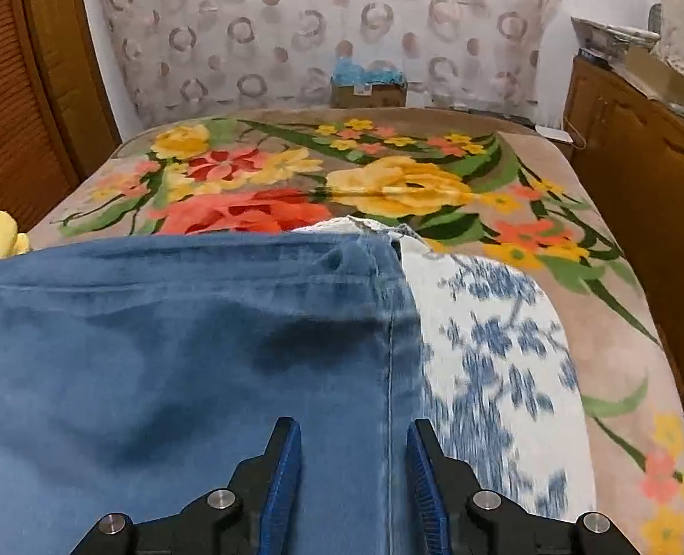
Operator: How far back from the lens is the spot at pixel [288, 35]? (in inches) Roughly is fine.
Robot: Maybe 61in.
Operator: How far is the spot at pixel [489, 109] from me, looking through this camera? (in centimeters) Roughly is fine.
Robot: Approximately 169cm.
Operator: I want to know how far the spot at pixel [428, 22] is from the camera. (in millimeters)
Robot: I'd estimate 1442mm.
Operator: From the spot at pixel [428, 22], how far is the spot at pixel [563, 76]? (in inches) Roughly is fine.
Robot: Looks like 27in.
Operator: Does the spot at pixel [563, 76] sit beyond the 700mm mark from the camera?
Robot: Yes
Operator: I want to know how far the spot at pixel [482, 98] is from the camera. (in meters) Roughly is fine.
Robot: Roughly 1.66m from the viewpoint.
